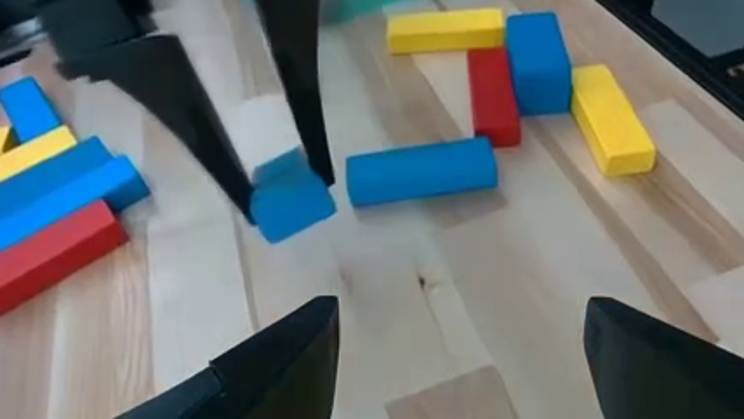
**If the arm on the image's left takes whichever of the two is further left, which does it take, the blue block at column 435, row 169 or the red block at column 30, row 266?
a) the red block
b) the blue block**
a)

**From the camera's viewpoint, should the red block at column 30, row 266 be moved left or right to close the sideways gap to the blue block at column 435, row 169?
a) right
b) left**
a)

